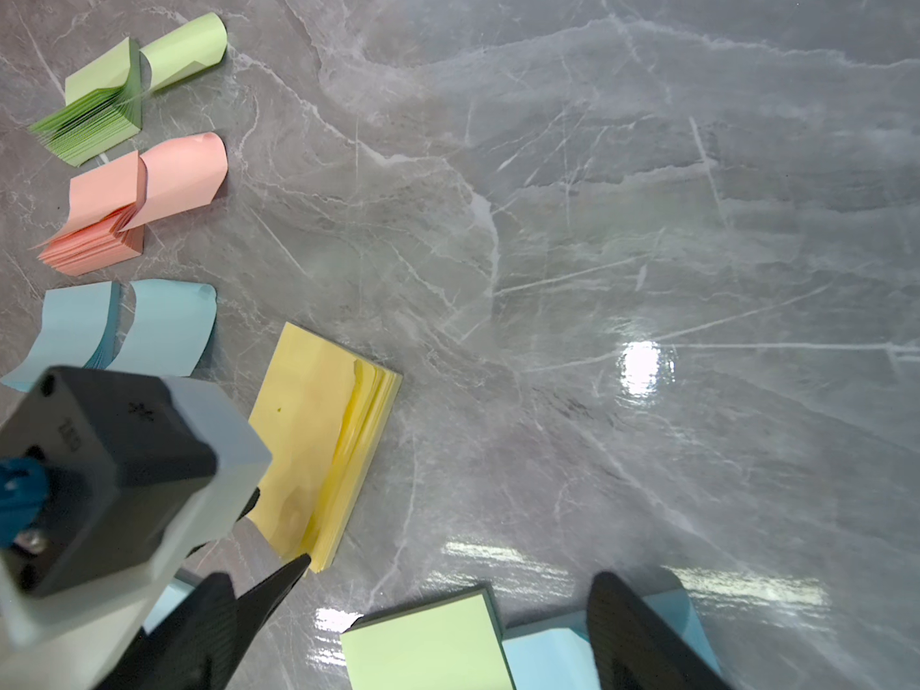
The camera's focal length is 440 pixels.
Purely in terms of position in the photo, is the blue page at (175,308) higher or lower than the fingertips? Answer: The blue page at (175,308) is higher in the photo.
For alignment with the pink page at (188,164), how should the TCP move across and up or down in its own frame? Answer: Shift 16.0 centimeters left and 5.7 centimeters up.
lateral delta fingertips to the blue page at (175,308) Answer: Estimate: 16.2 centimeters left.
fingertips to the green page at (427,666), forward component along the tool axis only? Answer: Around 5.6 centimeters forward.
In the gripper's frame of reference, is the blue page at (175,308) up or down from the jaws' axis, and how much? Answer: It's 2.3 centimeters down.
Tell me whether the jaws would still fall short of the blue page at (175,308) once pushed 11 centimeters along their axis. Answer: Yes.
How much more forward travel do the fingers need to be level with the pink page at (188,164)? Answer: 26.5 centimeters or so.
